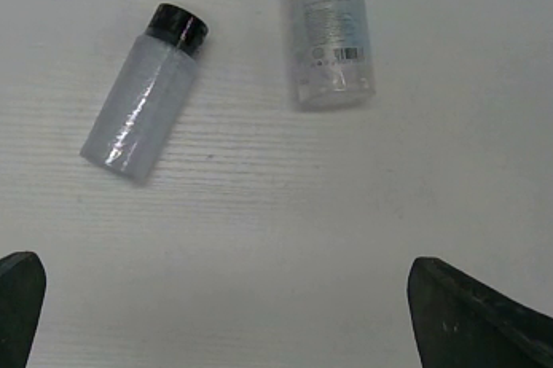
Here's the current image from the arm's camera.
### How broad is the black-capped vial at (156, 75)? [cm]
3.6

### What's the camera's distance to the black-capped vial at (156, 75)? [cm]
31.3

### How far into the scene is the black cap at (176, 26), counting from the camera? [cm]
31.5

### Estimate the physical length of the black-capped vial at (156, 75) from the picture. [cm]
9.0

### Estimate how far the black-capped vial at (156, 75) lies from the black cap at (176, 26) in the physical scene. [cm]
2.7

